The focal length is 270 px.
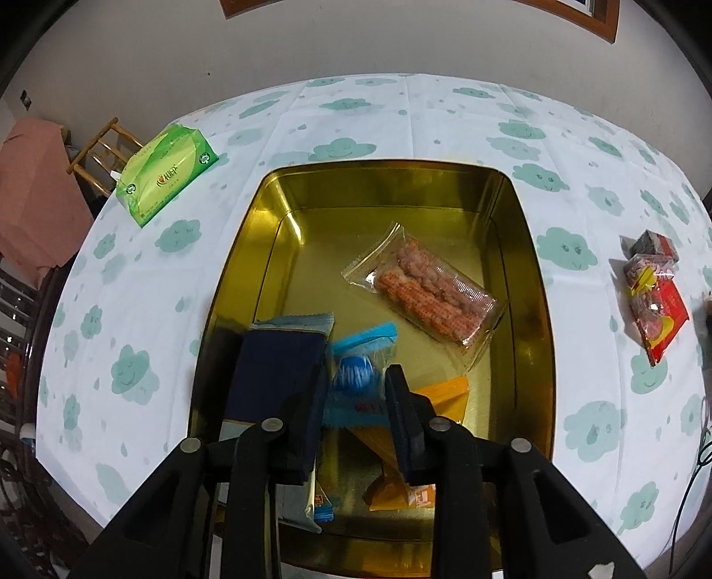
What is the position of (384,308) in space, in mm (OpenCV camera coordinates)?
(19, 4, 179)

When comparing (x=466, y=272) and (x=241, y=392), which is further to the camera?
(x=466, y=272)

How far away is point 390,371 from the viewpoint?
109mm

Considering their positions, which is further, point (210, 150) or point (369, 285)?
point (210, 150)

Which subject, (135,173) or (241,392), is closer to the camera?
(241,392)

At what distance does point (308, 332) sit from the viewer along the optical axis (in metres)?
0.161

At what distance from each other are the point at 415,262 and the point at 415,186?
0.204 feet

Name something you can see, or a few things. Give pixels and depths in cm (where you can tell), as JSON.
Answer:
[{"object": "orange packet", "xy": [386, 448], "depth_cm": 12.1}, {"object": "dark blue packet", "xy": [281, 370], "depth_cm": 14.5}, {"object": "green tissue pack", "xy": [167, 172], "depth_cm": 24.4}, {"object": "clear peanut-snack packet", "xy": [427, 294]}, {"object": "blue-wrapped candy", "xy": [358, 372], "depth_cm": 12.9}, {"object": "gold tin tray", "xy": [263, 241], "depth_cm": 18.5}]

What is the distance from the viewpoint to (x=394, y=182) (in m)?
0.184

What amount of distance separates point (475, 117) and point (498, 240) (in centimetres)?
21.4

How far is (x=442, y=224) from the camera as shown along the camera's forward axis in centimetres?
19.9

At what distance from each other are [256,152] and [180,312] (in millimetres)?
209

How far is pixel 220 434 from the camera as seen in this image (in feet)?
0.404

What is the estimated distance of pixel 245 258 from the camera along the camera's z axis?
16.5cm

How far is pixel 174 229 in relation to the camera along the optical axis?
24.7 centimetres

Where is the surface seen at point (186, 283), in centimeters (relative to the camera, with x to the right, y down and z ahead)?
(-15.1, -1.8, 21.2)

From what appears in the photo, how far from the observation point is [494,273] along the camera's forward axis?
0.586 feet

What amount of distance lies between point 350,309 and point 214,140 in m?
0.356
